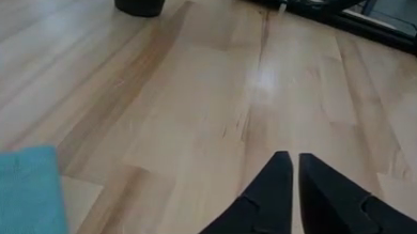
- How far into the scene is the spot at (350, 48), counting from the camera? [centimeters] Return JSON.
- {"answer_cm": 62.0}
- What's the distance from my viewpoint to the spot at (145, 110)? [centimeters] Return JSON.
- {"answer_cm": 33.6}
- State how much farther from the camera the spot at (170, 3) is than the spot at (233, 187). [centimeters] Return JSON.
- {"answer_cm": 29.4}
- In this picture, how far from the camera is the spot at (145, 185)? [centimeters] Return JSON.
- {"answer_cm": 26.7}
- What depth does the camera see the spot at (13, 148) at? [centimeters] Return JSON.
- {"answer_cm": 27.0}
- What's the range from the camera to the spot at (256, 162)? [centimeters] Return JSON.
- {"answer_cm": 31.0}
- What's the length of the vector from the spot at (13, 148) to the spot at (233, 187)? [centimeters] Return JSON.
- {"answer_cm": 16.2}
